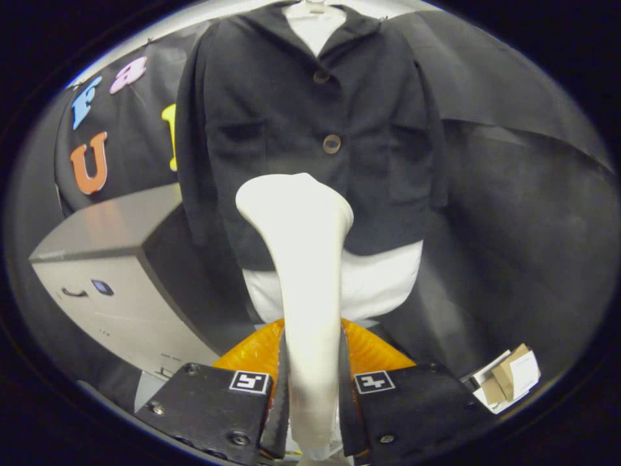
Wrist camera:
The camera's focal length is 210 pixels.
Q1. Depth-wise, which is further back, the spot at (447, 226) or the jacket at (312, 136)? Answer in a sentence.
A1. From the camera's viewpoint, the farther of the spot at (447, 226) and the jacket at (312, 136) is the spot at (447, 226).

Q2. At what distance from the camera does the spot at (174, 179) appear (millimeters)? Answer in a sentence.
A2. The distance between the lens and the spot at (174, 179) is 636 mm.

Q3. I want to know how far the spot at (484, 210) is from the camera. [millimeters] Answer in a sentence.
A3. The spot at (484, 210) appears at a camera distance of 426 mm.

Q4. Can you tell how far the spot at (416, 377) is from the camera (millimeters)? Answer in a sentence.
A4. The estimated depth of the spot at (416, 377) from the camera is 55 mm.

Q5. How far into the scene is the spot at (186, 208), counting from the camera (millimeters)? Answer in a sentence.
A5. The distance from the camera to the spot at (186, 208) is 247 mm.

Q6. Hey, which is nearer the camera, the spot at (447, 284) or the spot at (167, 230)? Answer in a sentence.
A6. Looking at the spot at (447, 284) and the spot at (167, 230), the camera sits closer to the spot at (167, 230).

